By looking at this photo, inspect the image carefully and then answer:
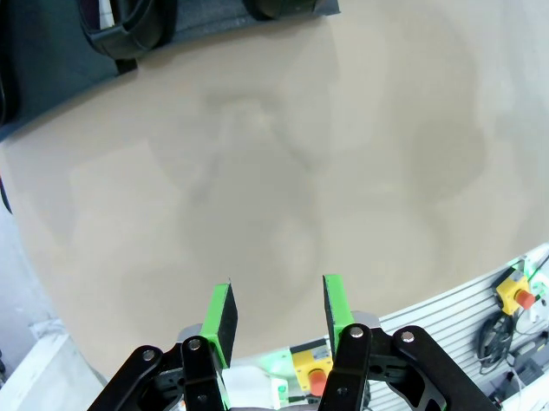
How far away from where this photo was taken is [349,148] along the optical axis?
1.180ft

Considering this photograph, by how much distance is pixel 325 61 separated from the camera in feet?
1.091

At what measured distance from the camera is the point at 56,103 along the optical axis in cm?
25.8

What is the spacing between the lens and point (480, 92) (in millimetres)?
352

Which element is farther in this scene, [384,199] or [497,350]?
[497,350]

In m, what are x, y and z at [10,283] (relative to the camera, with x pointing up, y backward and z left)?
(-0.425, -1.275, 1.475)

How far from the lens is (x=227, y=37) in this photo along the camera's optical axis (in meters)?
0.317

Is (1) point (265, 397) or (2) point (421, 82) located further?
(1) point (265, 397)

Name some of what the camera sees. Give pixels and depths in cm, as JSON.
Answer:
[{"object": "shoe", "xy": [127, 22], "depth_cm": 16.7}, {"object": "stand", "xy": [48, 67], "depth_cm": 23.8}]

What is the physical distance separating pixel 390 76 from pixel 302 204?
0.190 m

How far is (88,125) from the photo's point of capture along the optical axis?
0.326 meters

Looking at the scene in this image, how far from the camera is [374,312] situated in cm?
41.7

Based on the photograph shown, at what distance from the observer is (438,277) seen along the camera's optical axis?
0.414 metres

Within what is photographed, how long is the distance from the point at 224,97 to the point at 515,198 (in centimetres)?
45.5

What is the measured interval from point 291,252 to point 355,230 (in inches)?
3.31

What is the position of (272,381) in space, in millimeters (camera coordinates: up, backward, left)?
(-354, -568, 4)

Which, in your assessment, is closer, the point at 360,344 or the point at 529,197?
the point at 360,344

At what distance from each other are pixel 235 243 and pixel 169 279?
0.100 metres
